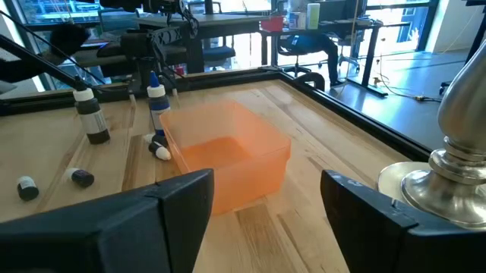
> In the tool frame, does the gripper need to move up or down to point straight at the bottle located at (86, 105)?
Down.
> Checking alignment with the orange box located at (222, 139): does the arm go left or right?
Left.
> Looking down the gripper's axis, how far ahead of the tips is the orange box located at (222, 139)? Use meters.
0.301 metres.
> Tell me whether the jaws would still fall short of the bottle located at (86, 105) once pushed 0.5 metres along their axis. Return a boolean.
False
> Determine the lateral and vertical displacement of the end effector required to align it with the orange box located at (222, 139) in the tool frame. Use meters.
0.057 metres to the left; 0.097 metres down.
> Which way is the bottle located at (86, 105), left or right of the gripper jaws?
Left.
